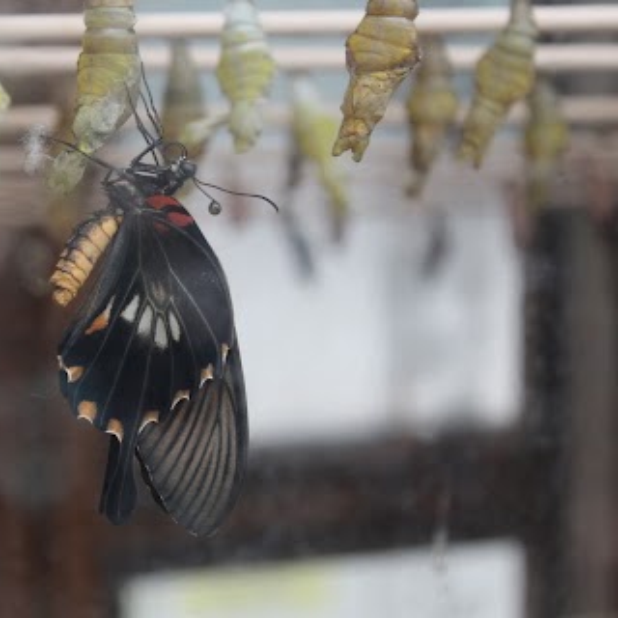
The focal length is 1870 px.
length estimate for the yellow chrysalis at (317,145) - 4.0 centimetres.
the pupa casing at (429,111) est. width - 1.2 centimetres.
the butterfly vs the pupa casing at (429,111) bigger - The butterfly.
